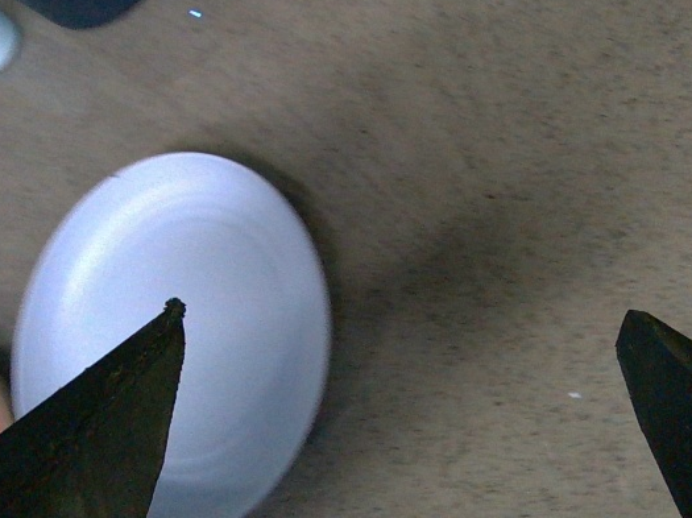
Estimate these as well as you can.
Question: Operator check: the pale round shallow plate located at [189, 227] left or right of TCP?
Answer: left

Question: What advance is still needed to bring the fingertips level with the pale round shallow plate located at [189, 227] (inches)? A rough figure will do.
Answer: 8 inches

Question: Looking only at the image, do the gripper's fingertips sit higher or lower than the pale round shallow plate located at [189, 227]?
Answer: lower

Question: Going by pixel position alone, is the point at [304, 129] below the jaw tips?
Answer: no

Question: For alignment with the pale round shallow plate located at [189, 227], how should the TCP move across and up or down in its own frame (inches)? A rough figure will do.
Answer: left: 4 inches / down: 4 inches

